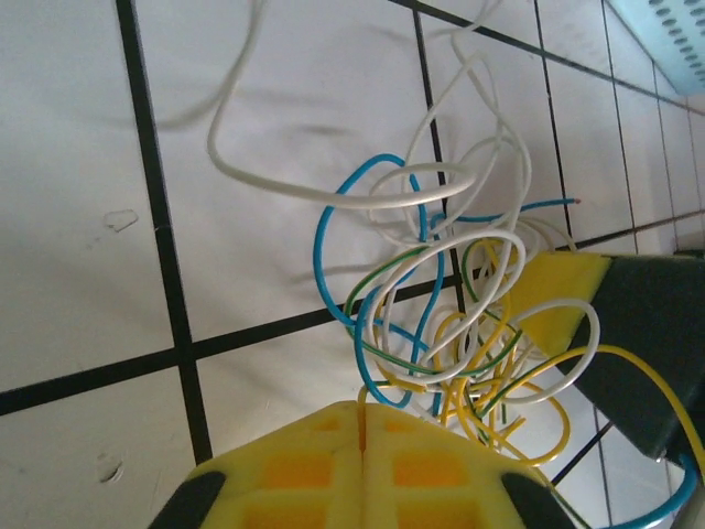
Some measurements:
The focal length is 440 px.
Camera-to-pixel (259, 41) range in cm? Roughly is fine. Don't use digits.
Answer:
eleven centimetres
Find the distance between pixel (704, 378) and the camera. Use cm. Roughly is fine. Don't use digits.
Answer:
eleven centimetres
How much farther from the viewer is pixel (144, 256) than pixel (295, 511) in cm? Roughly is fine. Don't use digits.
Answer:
three centimetres
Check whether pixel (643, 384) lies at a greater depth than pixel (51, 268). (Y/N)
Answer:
Y
